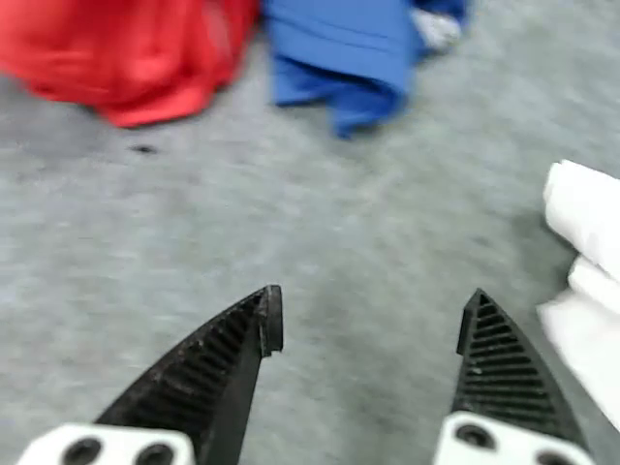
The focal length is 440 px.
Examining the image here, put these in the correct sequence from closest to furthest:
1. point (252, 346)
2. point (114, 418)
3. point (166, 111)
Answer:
point (114, 418) < point (252, 346) < point (166, 111)

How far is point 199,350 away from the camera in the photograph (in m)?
0.103

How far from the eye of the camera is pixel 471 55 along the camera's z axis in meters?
0.224

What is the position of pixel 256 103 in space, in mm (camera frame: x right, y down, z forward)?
(-21, -63, 224)

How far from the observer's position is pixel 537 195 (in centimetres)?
22.4

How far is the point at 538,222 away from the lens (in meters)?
0.223

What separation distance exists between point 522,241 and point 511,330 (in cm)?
13.1

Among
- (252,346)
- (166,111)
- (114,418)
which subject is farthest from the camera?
(166,111)

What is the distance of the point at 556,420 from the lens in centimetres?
8.1

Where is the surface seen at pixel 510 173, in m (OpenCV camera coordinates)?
(0.106, -0.026, 0.221)

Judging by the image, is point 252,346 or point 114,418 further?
point 252,346

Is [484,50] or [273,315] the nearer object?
[273,315]

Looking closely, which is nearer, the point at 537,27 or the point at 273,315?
the point at 273,315

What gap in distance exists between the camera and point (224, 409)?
0.297 ft

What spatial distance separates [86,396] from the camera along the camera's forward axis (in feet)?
0.696

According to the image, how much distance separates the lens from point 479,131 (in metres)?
0.222

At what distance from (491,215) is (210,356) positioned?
0.172m

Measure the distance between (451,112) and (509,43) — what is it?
4.8cm

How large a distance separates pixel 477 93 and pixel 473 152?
30mm

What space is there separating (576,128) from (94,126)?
24.2 cm

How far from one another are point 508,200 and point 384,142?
0.068m

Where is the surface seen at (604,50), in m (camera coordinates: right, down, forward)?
(0.160, -0.091, 0.228)

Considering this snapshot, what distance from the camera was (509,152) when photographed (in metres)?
0.221
